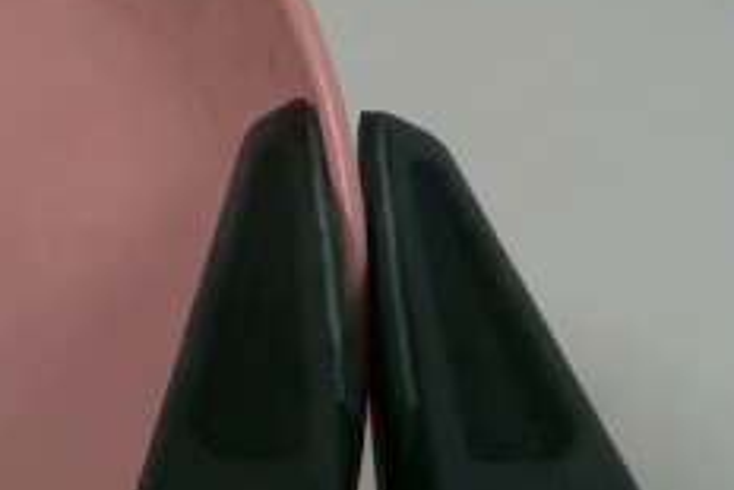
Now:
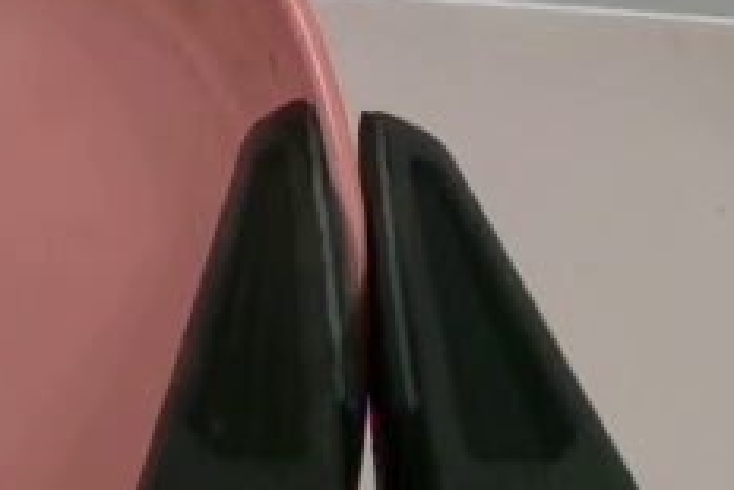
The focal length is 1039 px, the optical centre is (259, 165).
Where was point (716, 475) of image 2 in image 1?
out of view
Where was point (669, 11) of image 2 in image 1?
out of view
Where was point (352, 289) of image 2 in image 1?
on the gripper
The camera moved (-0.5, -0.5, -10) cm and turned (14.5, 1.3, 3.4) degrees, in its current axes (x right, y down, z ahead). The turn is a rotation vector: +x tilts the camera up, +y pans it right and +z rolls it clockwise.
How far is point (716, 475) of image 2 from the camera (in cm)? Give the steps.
In image 1: out of view, so can't triangulate
Depth ~ 43.7 cm
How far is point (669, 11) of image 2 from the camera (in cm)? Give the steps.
In image 1: out of view, so can't triangulate
Depth ~ 73.5 cm
